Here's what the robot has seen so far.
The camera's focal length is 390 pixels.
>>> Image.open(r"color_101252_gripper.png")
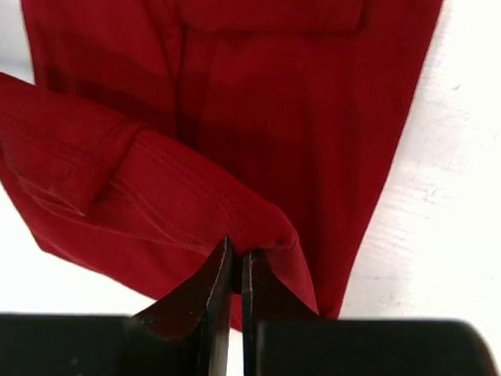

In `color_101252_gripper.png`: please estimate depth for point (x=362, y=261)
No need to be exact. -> Maybe 0.24 m.
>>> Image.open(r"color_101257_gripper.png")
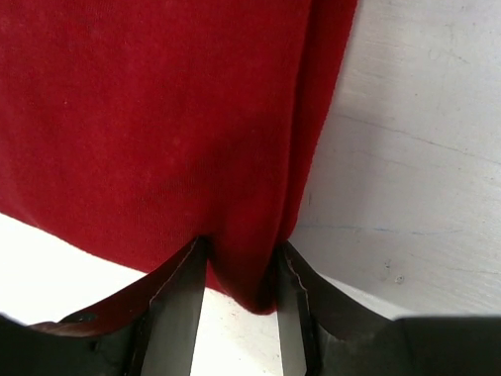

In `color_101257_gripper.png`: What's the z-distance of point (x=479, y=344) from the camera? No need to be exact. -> Its depth is about 0.03 m.
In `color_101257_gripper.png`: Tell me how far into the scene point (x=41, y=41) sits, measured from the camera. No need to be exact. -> The depth is 0.14 m.
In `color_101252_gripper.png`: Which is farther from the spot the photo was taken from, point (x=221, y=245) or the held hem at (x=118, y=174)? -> The held hem at (x=118, y=174) lies farther out.
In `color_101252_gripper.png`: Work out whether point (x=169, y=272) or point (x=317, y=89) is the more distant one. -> I'd go with point (x=169, y=272).
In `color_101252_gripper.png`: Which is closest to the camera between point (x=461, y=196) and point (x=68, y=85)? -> I'd say point (x=461, y=196).
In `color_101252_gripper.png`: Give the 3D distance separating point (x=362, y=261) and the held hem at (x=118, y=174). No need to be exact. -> That's roughly 0.16 m.
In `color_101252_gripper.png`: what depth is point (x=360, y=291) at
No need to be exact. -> I'd estimate 0.25 m.
